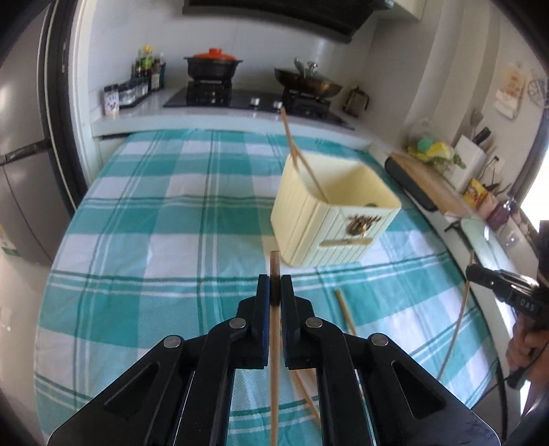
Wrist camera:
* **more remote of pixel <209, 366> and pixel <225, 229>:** Pixel <225, 229>
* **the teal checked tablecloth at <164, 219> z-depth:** 32.2 centimeters
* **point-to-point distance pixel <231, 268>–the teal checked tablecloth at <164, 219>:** 14.4 centimeters
